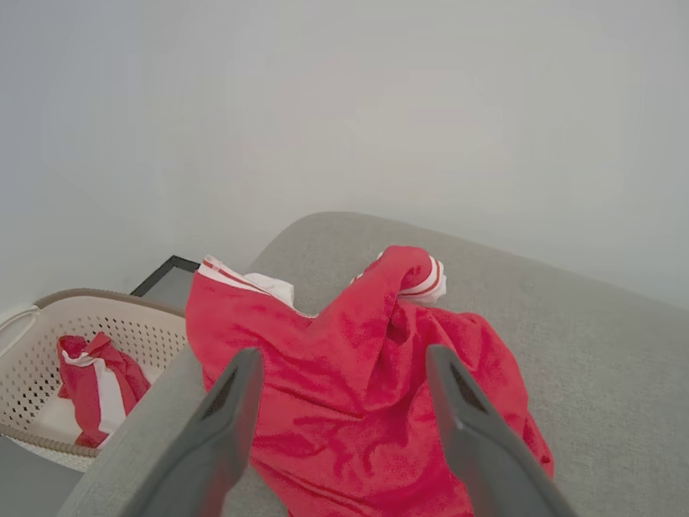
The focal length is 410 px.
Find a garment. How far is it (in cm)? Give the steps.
Location: (355, 420)
Edges: (263, 478), (505, 345)
Apparent size = sqrt((505 - 263)**2 + (478 - 345)**2) = 276 px
Real size ~ 19.3 cm
Distance = focal length * real size / apparent size = 410 * 19.3 / 276 = 28.7 cm
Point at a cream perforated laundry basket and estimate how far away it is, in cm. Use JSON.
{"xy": [7, 335], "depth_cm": 56.3}
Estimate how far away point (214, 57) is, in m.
0.60
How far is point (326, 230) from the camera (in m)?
0.51
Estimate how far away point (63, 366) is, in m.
0.64
